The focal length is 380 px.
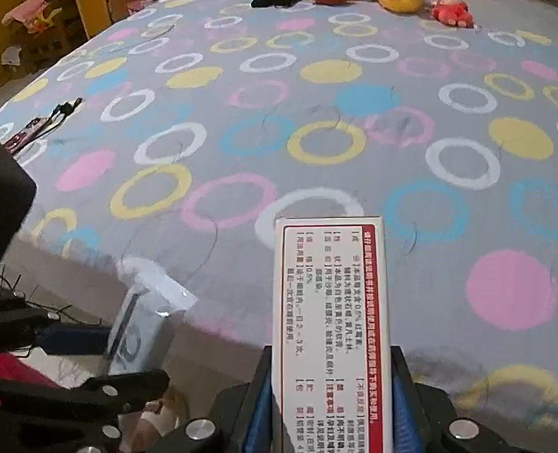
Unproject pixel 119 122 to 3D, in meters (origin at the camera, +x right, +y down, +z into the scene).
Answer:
(-0.292, -0.192, 0.637)

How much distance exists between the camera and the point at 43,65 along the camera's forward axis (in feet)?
8.070

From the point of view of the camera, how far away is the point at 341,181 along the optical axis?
1.500 ft

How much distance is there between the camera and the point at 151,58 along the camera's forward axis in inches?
33.43

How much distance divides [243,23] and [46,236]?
756 mm

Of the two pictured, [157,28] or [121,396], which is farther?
[157,28]

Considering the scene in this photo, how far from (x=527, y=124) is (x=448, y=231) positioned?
31.4 centimetres

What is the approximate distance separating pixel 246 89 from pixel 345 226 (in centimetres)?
59.2

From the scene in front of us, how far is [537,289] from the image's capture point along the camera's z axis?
31.9cm

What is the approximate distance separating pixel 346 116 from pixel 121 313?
1.483 feet

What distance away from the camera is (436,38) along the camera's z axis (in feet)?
2.565

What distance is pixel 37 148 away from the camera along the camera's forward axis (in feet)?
2.094

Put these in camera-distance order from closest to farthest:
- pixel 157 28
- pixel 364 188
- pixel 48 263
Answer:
1. pixel 364 188
2. pixel 48 263
3. pixel 157 28

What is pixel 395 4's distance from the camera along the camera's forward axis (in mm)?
901

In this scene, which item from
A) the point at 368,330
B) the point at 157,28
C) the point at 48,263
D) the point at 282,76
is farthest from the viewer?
the point at 157,28

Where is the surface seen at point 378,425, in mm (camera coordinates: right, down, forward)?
(25, 52, 87)

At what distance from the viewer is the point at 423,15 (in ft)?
2.995

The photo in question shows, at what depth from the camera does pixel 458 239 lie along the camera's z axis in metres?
0.376

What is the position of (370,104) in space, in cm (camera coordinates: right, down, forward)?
(14.0, -19.7, 57.7)

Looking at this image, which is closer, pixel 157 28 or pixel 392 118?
pixel 392 118

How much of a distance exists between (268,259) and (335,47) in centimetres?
57.0

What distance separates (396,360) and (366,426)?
0.82 inches

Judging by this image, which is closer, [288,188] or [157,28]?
[288,188]
